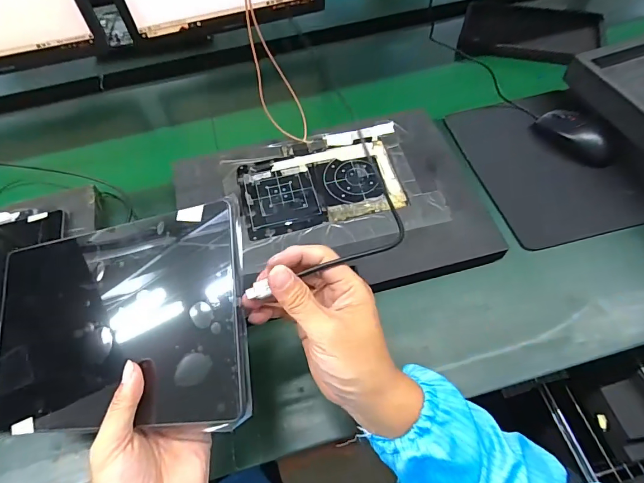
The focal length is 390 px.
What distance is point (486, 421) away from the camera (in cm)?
33.2

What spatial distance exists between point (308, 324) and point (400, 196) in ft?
0.914

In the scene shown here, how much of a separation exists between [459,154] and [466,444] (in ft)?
1.273

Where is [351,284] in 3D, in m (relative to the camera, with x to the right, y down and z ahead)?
(0.022, 0.033, 0.304)

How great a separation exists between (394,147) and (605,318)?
32.2cm

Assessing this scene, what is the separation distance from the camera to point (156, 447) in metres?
0.313

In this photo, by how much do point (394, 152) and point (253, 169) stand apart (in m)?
0.201

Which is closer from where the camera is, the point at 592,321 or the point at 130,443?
the point at 130,443

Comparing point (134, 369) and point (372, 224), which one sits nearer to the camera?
point (134, 369)

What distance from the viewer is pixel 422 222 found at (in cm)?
48.7

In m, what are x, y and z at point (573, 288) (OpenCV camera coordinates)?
(0.287, 0.053, 0.454)

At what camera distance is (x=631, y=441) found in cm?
49.3

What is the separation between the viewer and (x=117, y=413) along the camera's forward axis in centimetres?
28.6

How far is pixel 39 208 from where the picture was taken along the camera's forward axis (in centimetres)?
51.7

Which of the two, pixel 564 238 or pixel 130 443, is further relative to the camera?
pixel 564 238

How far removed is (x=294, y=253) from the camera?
29.9cm

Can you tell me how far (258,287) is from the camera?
0.970ft

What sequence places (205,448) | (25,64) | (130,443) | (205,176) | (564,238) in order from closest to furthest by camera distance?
1. (130,443)
2. (205,448)
3. (564,238)
4. (205,176)
5. (25,64)

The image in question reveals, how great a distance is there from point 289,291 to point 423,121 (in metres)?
0.407

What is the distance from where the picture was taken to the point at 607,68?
54.1cm

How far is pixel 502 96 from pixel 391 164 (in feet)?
0.779

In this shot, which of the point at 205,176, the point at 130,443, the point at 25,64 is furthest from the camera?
the point at 25,64

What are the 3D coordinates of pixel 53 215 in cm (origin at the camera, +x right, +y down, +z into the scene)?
(-35.0, -3.4, 49.7)
